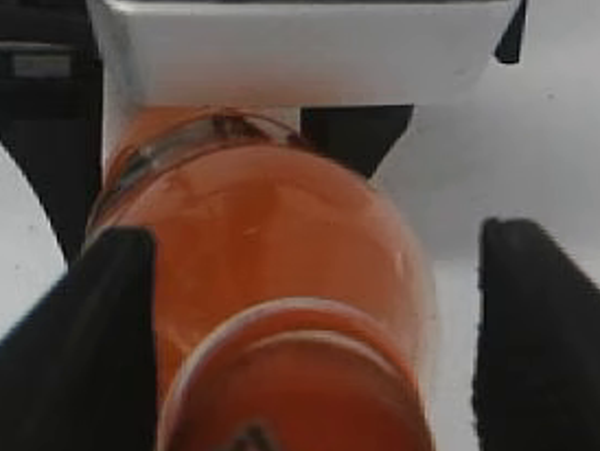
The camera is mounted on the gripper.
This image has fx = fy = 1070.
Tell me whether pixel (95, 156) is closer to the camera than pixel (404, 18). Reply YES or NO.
NO
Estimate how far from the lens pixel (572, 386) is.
around 88 millimeters
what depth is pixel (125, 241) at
around 113 millimeters
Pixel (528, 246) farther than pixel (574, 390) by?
around 24 millimeters
